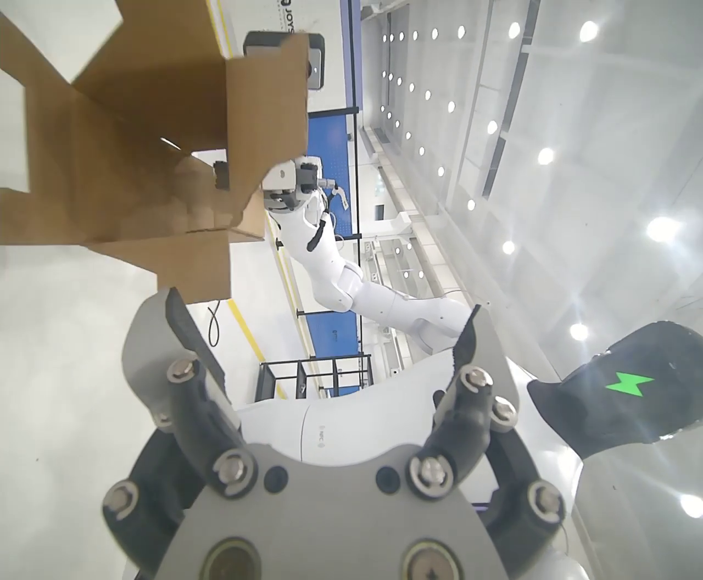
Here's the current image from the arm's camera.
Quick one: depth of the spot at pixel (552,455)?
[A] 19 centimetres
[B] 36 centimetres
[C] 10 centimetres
B
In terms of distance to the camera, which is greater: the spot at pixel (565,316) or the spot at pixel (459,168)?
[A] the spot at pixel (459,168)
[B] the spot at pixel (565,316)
A
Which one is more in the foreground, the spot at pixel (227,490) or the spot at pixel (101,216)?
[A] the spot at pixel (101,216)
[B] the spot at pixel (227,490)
B
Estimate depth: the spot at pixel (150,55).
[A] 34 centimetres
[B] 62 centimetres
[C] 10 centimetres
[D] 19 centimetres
C
